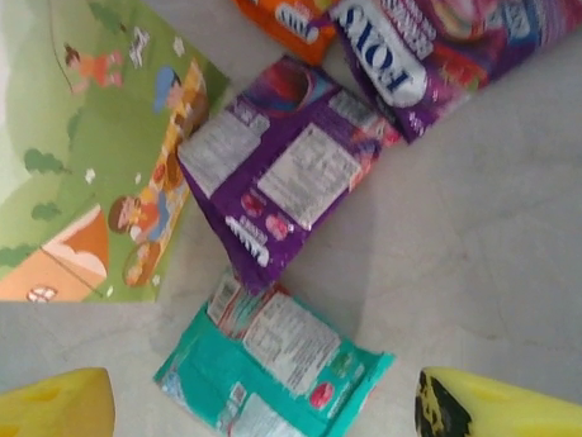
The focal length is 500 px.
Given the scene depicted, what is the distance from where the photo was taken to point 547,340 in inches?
12.74

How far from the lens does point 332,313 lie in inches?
14.63

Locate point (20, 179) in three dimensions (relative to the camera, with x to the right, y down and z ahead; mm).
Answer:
(-136, -20, 240)

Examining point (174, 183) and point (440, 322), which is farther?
point (174, 183)

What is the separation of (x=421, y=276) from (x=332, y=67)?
0.18 m

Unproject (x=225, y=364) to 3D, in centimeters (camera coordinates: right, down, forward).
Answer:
(-4.8, 10.5, 36.0)

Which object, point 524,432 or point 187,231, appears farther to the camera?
point 187,231

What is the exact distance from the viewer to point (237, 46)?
440 millimetres

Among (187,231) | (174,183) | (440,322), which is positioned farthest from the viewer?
(187,231)

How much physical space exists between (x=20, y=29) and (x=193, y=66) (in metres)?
0.16

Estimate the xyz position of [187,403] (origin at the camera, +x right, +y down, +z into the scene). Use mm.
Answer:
(-79, 140, 376)

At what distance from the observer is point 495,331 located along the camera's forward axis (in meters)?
0.33

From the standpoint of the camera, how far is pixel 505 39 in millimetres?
338

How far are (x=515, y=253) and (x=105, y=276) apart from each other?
0.910 feet

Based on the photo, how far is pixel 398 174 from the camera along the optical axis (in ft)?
1.22

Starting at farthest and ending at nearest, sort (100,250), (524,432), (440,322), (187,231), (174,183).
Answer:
(187,231) → (174,183) → (440,322) → (100,250) → (524,432)

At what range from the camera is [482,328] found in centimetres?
33.7

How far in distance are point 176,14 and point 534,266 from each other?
37.9cm

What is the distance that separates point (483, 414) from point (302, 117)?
0.31 meters

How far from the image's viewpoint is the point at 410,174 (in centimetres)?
37.0

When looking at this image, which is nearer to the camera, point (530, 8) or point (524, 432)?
point (524, 432)

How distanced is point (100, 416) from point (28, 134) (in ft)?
0.65

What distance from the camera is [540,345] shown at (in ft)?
1.06
